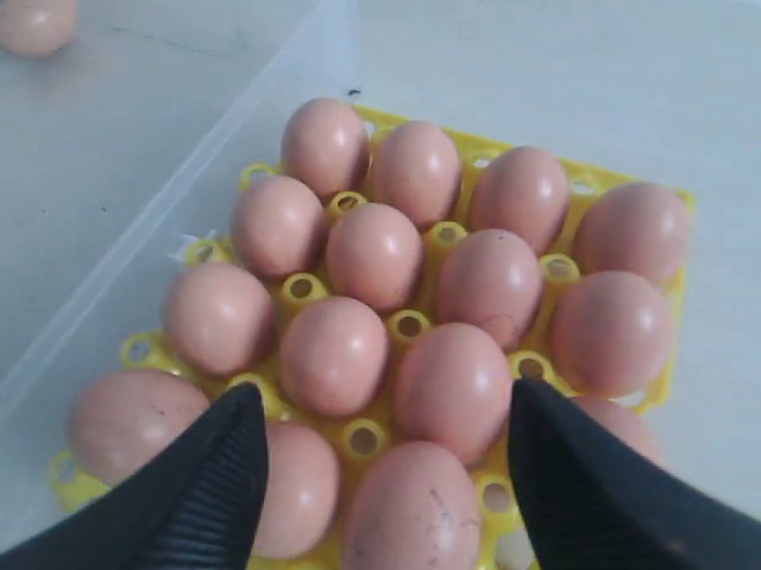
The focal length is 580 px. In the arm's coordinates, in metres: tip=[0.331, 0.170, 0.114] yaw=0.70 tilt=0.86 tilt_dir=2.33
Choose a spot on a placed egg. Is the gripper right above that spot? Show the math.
Placed egg: pixel (125, 418)
Spot straight below the gripper: (390, 478)
Gap right in the picture ≈ -0.087 m
Gap up in the picture ≈ 0.018 m
Picture right, in the arm's axes = (cos(yaw), sin(yaw)) = (cos(0.70), sin(0.70)) = (0.765, 0.644)
Picture up, in the arm's axes = (-sin(yaw), cos(yaw)) = (-0.644, 0.765)
Move = gap right × picture right + gap up × picture up = -0.087 × (0.765, 0.644) + 0.018 × (-0.644, 0.765) = (-0.078, -0.042) m
New position = tip + move = (0.331, 0.170) + (-0.078, -0.042) = (0.253, 0.128) m
Length of the move = √((-0.078)² + (-0.042)²) = 0.089 m
Lined up (within 0.02 m)? 0.089 ≥ 0.02, so no
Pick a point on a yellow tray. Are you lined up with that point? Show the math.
Yellow tray: pixel (363, 436)
Spot straight below the gripper: (390, 478)
Gap right in the picture ≈ -0.010 m
Gap up in the picture ≈ 0.018 m
Picture right, in the arm's axes = (cos(yaw), sin(yaw)) = (cos(0.70), sin(0.70)) = (0.765, 0.644)
Picture up, in the arm's axes = (-sin(yaw), cos(yaw)) = (-0.644, 0.765)
Move = gap right × picture right + gap up × picture up = -0.010 × (0.765, 0.644) + 0.018 × (-0.644, 0.765) = (-0.019, 0.007) m
New position = tip + move = (0.331, 0.170) + (-0.019, 0.007) = (0.312, 0.177) m
Length of the move = √((-0.019)² + 0.007²) = 0.02025 m
Lined up (within 0.02 m)? 0.02025 ≥ 0.02, so no
